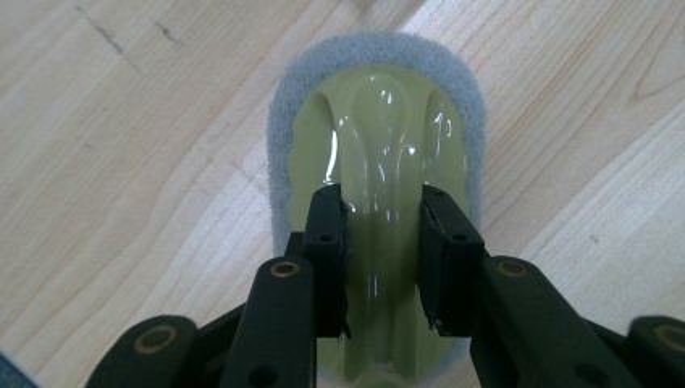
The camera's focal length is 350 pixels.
the handle located at 380,138 depth estimate ... 9.1 cm
viewer distance to the spot at pixel 613,31 ... 14.5 cm
the spot at pixel 231,78 z distance from camera ... 15.6 cm
more distant: the spot at pixel 65,25 or the spot at pixel 317,277 ... the spot at pixel 65,25
